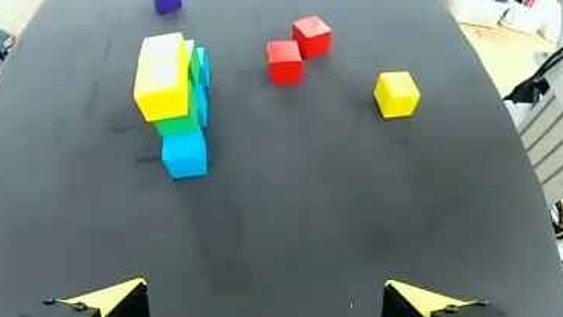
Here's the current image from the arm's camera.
<question>Were the photo reflected across its vertical midline, where would the yellow cube @ (x=397, y=94) end up, left or right?</question>
<answer>left</answer>
<question>If the blue cube @ (x=182, y=151) and the red cube @ (x=282, y=53) were accidentally swapped, on which side of the blue cube @ (x=182, y=151) would the red cube @ (x=282, y=53) then be, right or left?</question>
<answer>left</answer>
<question>Hooking the blue cube @ (x=182, y=151) and towing it rightward across the picture would take it which way, away from the centre or toward the centre?</question>
<answer>toward the centre</answer>
<question>If the red cube @ (x=282, y=53) shifted slightly right in the frame, would the horizontal distance between the red cube @ (x=282, y=53) and the yellow cube @ (x=397, y=94) shrink?</question>
<answer>yes</answer>
